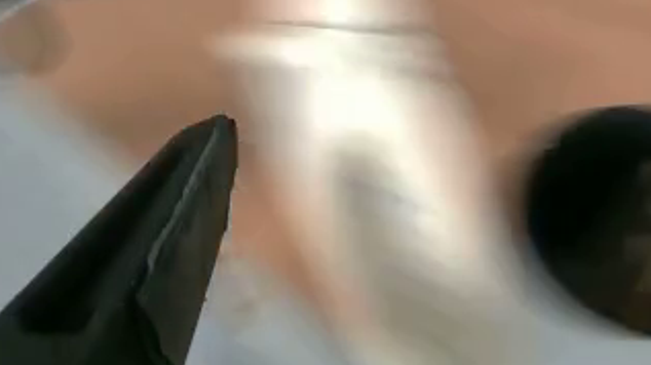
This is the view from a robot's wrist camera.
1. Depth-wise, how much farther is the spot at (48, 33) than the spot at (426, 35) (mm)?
231
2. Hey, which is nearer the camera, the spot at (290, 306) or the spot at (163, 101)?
spot at (290, 306)
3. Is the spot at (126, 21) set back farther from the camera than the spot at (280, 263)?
Yes.
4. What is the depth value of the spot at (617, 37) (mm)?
715
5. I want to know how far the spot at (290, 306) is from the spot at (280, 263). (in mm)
48
